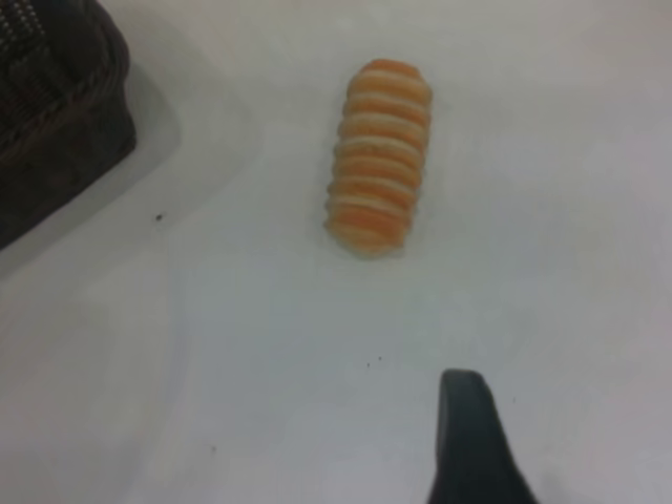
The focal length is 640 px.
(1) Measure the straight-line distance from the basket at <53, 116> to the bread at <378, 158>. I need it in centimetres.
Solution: 20.6 centimetres
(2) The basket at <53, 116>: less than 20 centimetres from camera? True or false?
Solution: false
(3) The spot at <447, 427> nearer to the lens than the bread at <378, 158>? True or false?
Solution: true
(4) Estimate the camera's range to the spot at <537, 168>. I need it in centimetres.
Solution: 45.4 centimetres
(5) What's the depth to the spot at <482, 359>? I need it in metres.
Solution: 0.409 metres
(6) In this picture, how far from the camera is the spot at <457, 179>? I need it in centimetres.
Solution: 45.7 centimetres
